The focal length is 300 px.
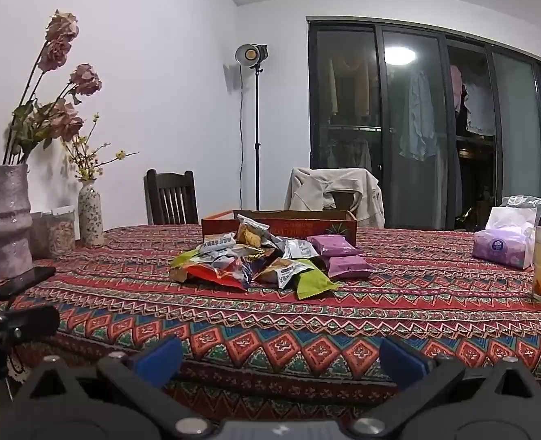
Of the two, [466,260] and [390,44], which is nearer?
[466,260]

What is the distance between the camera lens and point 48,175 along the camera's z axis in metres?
0.69

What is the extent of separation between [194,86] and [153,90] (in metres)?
0.41

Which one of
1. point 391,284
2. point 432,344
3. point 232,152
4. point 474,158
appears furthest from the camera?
point 474,158

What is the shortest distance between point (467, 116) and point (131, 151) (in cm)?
304.3

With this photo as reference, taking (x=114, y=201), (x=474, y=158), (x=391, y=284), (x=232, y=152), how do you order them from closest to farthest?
(x=391, y=284)
(x=114, y=201)
(x=232, y=152)
(x=474, y=158)

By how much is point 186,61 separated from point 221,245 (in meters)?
1.41

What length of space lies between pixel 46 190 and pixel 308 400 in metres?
0.85

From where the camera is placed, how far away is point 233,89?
6.906 ft

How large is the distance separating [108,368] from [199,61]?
1.89 meters

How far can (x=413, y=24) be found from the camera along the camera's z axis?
1904 mm

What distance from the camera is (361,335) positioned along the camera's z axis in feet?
0.86

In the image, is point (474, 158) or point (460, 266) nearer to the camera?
point (460, 266)

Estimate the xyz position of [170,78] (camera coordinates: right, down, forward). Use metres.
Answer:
(-0.497, -0.721, 1.340)

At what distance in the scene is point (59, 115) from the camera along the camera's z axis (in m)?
0.48

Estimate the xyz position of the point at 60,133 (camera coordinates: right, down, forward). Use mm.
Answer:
(-424, -194, 489)

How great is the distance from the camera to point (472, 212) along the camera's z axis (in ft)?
10.82

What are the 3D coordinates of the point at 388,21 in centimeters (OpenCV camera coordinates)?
(91.7, -167.5, 195.0)

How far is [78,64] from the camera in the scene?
760 mm

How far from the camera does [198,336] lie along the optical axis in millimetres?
263

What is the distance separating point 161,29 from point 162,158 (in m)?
0.67

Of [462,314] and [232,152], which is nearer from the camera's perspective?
[462,314]

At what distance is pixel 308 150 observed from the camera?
2.19 m
